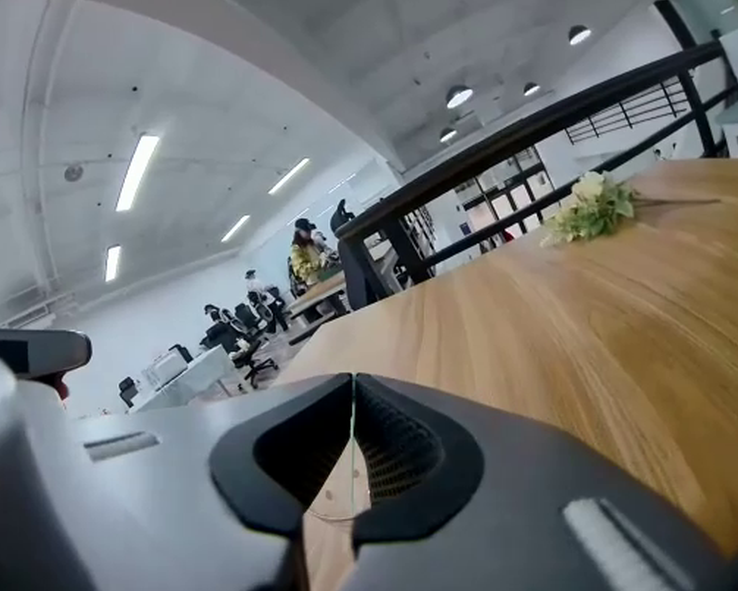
> If I'm looking through this camera, how far away is the point at (x=446, y=78)?
[a] 79 centimetres [b] 223 centimetres [c] 376 centimetres [d] 133 centimetres
c
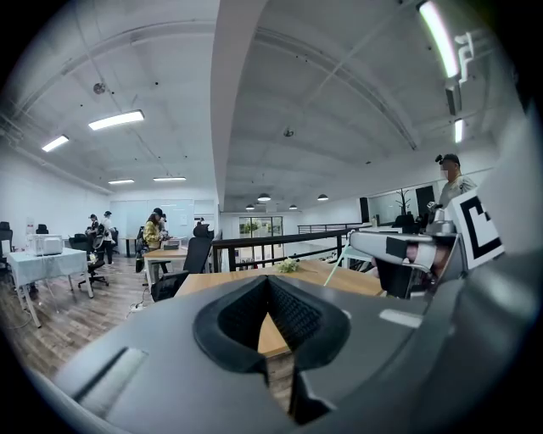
> If I'm looking through this camera, how far away is the point at (x=312, y=172)?
[a] 329 centimetres [b] 588 centimetres
b
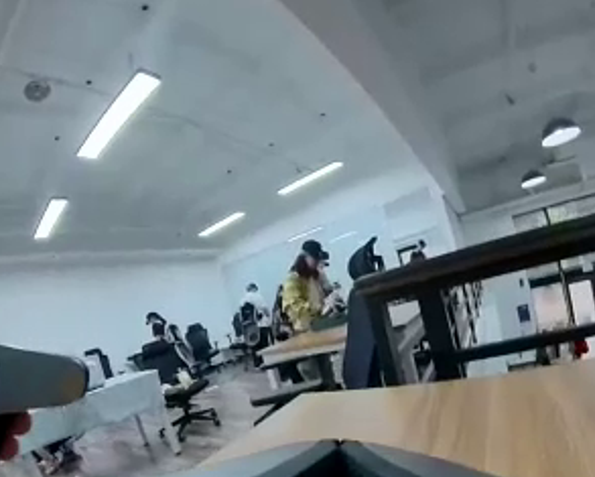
> If I'm looking through this camera, how far away is the point at (x=394, y=147)?
[a] 555 centimetres [b] 338 centimetres
a
